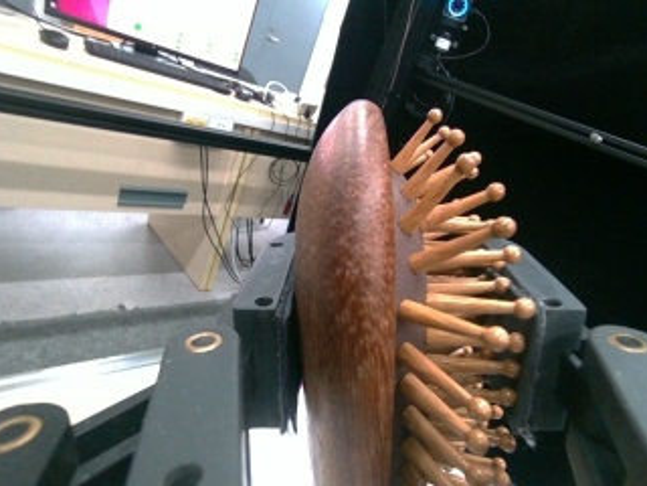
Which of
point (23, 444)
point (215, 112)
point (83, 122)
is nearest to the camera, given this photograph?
point (23, 444)

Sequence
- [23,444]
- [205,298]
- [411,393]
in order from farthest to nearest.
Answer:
[205,298], [411,393], [23,444]

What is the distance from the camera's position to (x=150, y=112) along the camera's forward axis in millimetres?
1210

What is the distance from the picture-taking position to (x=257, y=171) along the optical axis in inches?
62.44

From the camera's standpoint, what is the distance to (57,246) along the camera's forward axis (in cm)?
164.8

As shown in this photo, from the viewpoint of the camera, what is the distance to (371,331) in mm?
67

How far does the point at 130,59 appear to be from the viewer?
1339 millimetres

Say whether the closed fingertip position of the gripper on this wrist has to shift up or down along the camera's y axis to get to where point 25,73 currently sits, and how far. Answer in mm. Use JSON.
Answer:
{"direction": "up", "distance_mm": 388}

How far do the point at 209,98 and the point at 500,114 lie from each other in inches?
33.71

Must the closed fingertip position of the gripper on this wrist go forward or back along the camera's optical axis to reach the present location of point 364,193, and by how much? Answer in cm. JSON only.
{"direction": "back", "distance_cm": 4.0}

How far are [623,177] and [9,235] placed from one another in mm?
1900

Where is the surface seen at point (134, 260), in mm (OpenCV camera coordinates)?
(-732, 67, 1738)

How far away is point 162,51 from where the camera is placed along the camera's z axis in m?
1.503

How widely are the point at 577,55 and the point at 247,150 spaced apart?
844 mm

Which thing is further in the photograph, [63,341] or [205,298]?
[205,298]

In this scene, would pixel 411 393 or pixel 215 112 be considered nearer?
pixel 411 393

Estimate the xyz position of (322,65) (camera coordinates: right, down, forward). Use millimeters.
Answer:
(-6, -1746, 4328)

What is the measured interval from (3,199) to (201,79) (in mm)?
662

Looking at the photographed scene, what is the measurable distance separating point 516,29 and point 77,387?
1264 mm

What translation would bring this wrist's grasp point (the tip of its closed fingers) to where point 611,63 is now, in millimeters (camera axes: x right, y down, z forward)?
(645, -418, 854)

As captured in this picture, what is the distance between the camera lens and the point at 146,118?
3.180 feet

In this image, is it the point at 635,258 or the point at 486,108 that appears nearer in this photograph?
the point at 635,258

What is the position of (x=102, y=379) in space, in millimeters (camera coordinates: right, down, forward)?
(-228, 141, 462)

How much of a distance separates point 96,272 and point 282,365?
170.9 cm

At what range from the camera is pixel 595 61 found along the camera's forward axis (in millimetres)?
996

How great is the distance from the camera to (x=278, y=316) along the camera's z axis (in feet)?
0.257

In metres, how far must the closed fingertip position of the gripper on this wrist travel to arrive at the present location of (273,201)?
1.604
